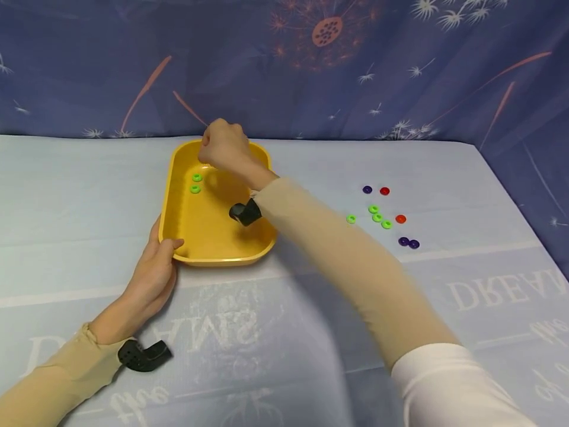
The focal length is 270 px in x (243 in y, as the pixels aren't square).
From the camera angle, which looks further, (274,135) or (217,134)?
(274,135)

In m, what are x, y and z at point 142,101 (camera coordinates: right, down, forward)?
(-0.228, -0.198, 0.429)

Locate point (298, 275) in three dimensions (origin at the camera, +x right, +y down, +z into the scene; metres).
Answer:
(0.021, 0.109, 0.432)

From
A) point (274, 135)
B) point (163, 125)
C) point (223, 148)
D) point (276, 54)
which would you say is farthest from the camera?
point (274, 135)

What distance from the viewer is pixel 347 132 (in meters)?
0.600

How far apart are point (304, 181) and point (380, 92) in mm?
227

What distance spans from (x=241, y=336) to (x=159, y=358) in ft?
0.342

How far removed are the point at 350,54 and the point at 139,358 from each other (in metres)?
0.532

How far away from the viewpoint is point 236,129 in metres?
0.366

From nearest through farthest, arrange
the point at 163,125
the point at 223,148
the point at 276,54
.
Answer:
the point at 223,148
the point at 276,54
the point at 163,125

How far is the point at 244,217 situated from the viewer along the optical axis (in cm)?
35.6

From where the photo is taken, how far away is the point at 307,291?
16.74 inches

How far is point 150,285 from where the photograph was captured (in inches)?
12.32

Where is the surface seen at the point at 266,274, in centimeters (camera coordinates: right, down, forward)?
(-2.8, 10.6, 42.5)

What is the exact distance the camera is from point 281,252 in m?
0.448

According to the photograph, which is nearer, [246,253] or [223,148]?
[223,148]

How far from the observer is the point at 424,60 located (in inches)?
18.03

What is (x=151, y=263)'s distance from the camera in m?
0.326

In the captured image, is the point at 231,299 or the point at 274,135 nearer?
the point at 231,299

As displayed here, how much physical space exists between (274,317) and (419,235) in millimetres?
304

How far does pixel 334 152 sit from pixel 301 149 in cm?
7.3

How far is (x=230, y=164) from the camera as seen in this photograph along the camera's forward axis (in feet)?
1.086

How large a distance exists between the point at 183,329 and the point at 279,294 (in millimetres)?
144
